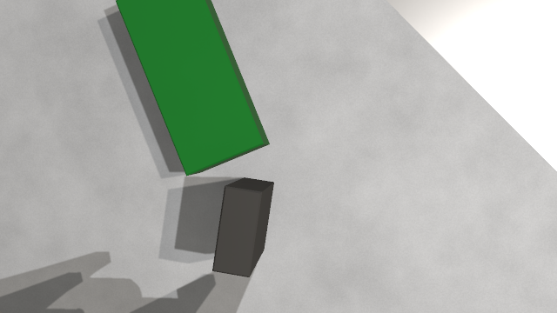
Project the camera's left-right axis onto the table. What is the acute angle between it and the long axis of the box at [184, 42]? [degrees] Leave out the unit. 68
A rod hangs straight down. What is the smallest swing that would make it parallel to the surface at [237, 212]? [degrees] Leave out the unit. 90
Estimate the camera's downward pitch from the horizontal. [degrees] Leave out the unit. 85
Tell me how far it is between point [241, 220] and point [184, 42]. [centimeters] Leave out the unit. 9.9
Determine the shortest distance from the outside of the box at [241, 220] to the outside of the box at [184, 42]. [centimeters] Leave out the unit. 1.2
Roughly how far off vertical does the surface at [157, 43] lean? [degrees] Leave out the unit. 90
